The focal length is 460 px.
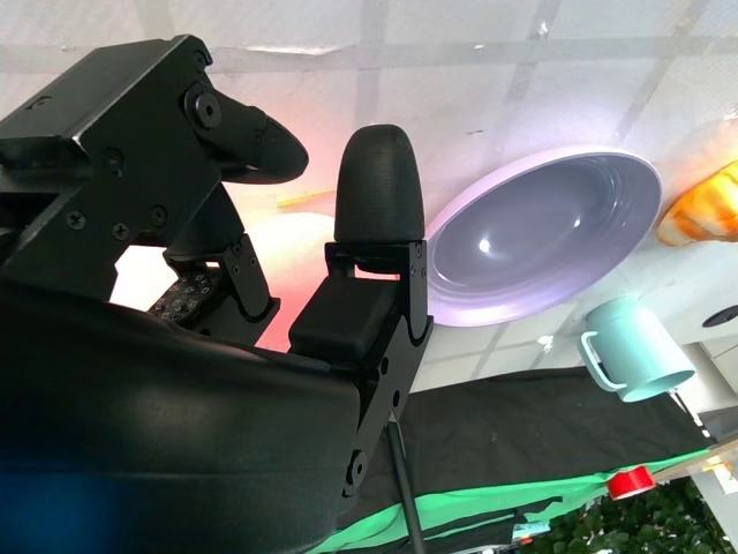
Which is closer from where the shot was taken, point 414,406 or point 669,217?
point 669,217

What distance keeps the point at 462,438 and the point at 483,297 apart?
57.0cm

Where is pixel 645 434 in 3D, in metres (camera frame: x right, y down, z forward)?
(0.563, 0.318, 0.929)

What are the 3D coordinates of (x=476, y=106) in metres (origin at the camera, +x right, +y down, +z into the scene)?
(0.059, -0.098, 0.256)

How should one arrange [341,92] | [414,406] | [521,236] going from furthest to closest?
1. [414,406]
2. [521,236]
3. [341,92]

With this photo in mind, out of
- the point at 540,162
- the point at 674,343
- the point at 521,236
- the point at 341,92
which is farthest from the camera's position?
the point at 674,343

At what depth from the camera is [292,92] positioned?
0.218 meters

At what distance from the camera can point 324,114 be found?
23.3 cm

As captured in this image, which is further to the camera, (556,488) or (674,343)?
(556,488)

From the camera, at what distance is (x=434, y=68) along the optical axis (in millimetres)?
229

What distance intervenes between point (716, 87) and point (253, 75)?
29.7 cm

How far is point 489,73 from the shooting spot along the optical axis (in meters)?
0.240

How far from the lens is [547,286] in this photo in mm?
412

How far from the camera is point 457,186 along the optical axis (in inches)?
12.05

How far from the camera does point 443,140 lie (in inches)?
10.58

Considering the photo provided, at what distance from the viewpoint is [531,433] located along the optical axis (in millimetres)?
909

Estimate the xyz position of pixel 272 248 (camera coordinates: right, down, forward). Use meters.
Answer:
(-0.064, -0.020, 0.291)

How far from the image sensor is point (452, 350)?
50.4 cm

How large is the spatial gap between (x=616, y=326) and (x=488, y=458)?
490mm

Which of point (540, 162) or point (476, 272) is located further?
point (476, 272)

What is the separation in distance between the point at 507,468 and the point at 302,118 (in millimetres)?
831

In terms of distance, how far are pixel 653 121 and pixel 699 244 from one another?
0.657ft

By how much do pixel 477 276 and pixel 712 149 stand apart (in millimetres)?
203
